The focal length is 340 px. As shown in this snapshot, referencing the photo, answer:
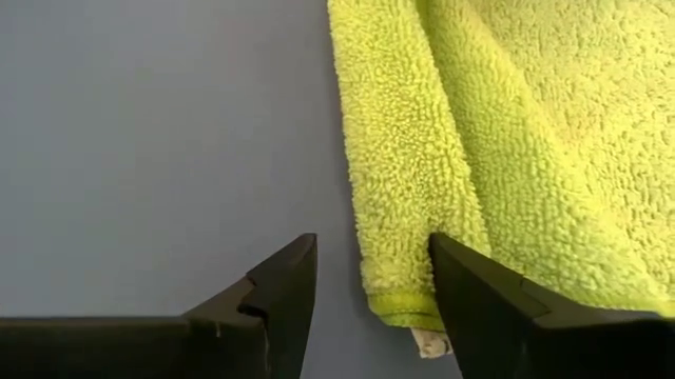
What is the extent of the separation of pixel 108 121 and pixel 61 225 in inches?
1.81

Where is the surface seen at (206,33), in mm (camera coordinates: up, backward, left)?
(74, -158, 62)

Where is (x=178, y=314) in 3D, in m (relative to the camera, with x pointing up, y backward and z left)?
(-0.043, -0.118, 0.056)

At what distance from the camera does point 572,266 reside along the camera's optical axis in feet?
0.358

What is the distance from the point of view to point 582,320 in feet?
0.187

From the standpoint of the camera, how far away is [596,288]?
0.107 metres

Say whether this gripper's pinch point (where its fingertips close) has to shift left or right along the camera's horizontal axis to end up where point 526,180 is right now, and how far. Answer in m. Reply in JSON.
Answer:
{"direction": "right", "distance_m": 0.055}

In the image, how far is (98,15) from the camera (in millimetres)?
161

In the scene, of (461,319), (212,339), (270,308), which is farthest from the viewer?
(461,319)

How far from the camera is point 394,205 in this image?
11.3 cm

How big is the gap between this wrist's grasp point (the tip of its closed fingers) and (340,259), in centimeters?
2.0

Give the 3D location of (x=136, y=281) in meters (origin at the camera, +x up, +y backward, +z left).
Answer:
(-0.033, -0.122, 0.073)

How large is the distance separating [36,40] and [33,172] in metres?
0.068

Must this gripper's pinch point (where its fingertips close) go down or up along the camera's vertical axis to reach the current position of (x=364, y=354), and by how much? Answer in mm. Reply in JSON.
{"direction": "down", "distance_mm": 36}

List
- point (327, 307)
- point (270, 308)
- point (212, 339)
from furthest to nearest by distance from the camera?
1. point (327, 307)
2. point (270, 308)
3. point (212, 339)

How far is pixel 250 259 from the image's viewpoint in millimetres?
125

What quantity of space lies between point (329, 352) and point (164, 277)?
6.5cm

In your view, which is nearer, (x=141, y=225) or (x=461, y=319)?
(x=461, y=319)

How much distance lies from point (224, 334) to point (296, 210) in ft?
0.297

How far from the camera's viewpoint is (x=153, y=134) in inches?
5.57

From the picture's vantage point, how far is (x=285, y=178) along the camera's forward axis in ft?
0.444

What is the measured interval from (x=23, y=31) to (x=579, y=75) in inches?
10.08

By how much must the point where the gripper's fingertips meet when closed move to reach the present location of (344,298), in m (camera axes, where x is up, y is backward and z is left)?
(-0.019, -0.011, 0.008)

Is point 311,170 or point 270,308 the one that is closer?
point 270,308

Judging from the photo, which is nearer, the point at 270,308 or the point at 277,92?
the point at 270,308

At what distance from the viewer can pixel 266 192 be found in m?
0.133
